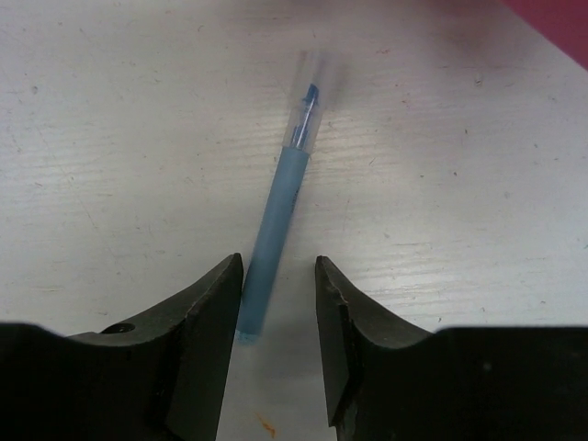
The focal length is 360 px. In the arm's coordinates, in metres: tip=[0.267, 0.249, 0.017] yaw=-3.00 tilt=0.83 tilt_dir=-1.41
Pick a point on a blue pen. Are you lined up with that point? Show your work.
Blue pen: pixel (277, 216)
Spot straight below the gripper: (279, 265)
Error right in the picture ≈ 0.000 m
Error up in the picture ≈ 0.021 m
Picture right, in the arm's axes = (cos(yaw), sin(yaw)) = (cos(-3.00), sin(-3.00)) = (-0.990, -0.141)
Picture up, in the arm's axes = (-sin(yaw), cos(yaw)) = (0.141, -0.990)
Move = error right × picture right + error up × picture up = 0.000 × (-0.990, -0.141) + 0.021 × (0.141, -0.990) = (0.003, -0.021) m
Goal = tip + move = (0.267, 0.249) + (0.003, -0.021) = (0.270, 0.228) m
Distance to move = √(0.003² + (-0.021)²) = 0.021 m
Lined up (within 0.02 m)? 0.021 ≥ 0.02, so no
